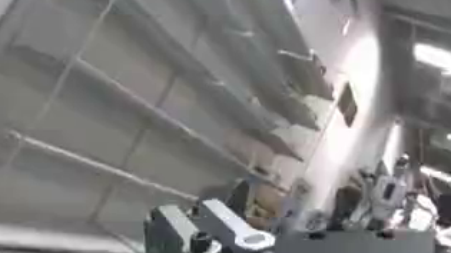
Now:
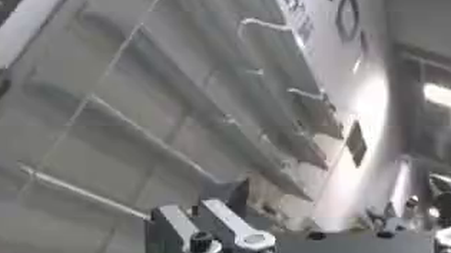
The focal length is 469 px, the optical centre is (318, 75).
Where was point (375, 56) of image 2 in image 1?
[365, 16]
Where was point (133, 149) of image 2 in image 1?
[123, 113]
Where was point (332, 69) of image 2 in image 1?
[322, 29]
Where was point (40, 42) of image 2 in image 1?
[21, 5]
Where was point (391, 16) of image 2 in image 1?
out of view
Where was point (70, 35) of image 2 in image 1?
out of view
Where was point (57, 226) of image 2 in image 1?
[51, 189]
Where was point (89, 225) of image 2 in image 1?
[82, 188]
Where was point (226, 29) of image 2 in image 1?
out of view
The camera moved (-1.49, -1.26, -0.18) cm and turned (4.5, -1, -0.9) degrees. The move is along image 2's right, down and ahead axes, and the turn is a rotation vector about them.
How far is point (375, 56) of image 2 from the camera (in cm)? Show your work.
In image 1: (365, 16)
Lens distortion: small
With the camera's turn undone = (365, 16) rotated by (-4.5, 1, 0.9) degrees = (374, 54)
Disparity in y = 54 - 56 = -2 px, too small to triangulate
Depth ≈ 531.5 cm
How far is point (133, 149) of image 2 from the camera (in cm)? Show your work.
In image 1: (123, 113)
Lens distortion: small
With the camera's turn undone = (123, 113) rotated by (-4.5, 1, 0.9) degrees = (130, 147)
Disparity in x = 130 - 133 = -3 px, too small to triangulate
Depth ≈ 227.6 cm
